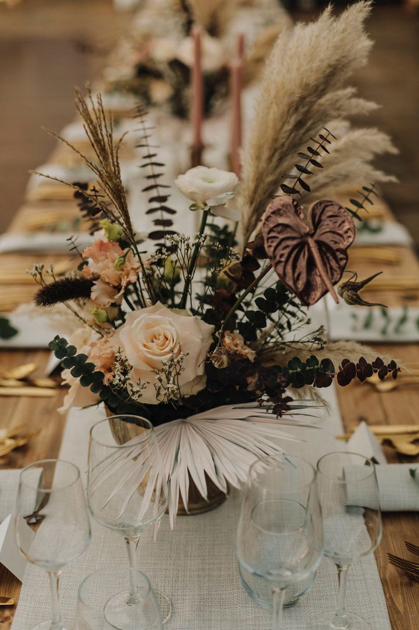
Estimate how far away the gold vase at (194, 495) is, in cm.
105.4
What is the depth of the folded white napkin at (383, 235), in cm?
206.1
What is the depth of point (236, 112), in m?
2.023
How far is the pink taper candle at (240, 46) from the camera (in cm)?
215.0
